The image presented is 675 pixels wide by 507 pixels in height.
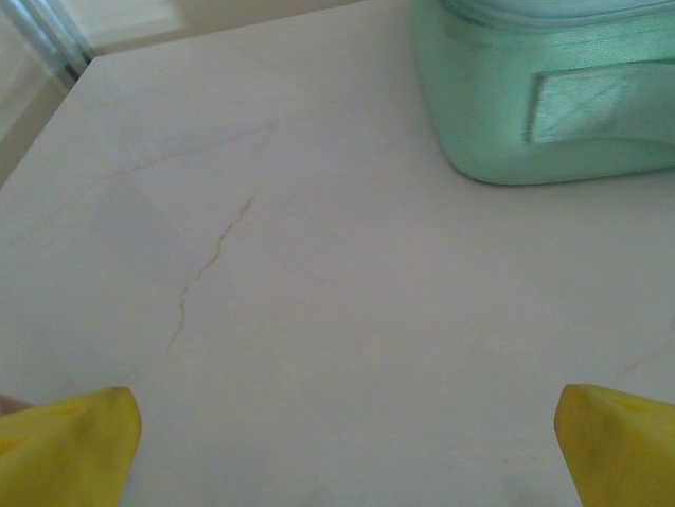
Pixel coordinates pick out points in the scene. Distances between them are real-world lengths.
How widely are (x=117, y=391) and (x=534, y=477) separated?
12.7cm

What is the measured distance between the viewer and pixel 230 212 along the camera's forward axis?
0.24 metres

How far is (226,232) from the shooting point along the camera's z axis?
22.8 cm

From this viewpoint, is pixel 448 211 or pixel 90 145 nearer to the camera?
pixel 448 211

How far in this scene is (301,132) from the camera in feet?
0.87

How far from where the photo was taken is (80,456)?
7.5cm

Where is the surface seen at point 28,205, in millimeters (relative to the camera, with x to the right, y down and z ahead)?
(-213, -33, 284)

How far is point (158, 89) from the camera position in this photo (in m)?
0.34

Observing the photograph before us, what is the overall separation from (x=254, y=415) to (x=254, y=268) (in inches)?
2.83

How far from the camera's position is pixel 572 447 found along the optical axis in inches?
3.43

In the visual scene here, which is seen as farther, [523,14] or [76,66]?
[76,66]

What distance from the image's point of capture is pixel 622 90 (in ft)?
0.51

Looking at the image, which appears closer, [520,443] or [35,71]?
[520,443]

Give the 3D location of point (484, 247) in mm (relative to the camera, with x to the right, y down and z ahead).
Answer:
(66, -3, 187)

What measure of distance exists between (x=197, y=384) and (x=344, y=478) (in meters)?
0.07

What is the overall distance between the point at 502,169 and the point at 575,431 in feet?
0.45

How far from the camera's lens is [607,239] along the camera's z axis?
177 mm

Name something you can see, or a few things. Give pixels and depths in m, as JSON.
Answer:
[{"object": "pale green pouch", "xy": [550, 94], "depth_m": 0.161}]
